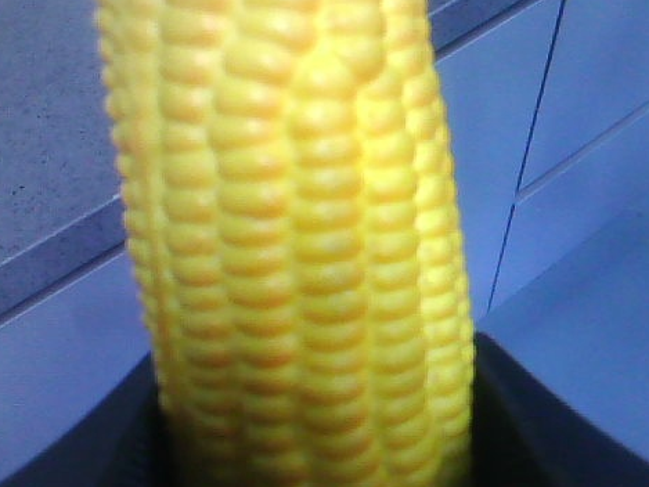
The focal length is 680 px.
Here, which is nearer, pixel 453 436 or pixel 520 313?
pixel 453 436

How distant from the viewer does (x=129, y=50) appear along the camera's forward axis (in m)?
0.081

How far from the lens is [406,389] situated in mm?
86

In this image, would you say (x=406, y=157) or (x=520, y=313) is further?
(x=520, y=313)

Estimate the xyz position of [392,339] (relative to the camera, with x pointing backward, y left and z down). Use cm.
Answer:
(-8.4, -0.8, 1.2)

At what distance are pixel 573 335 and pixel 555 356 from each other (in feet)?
0.161

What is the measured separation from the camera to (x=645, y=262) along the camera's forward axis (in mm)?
1201

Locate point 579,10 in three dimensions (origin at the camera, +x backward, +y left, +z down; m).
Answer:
(-0.653, -0.246, -0.225)

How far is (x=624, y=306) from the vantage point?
111.8 centimetres

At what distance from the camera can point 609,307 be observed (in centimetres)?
112.8

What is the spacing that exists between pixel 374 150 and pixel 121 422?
48 millimetres

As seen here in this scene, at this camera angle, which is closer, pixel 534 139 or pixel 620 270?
pixel 534 139

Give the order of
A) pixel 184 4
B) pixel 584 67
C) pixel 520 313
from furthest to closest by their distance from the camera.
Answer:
pixel 520 313 → pixel 584 67 → pixel 184 4

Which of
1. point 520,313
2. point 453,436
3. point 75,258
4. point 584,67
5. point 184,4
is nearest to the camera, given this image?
point 184,4

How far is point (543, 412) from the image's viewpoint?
0.088m

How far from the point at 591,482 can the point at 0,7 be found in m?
0.615

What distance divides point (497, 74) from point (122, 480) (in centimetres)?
61.3

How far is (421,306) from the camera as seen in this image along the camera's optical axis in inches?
3.38

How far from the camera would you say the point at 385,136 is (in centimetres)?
8.0

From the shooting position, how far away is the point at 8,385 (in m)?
0.506

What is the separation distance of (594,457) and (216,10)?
0.220 feet

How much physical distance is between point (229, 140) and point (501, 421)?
5.0 centimetres

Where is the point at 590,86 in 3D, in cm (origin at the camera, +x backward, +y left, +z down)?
(-78.9, -30.8, -18.3)
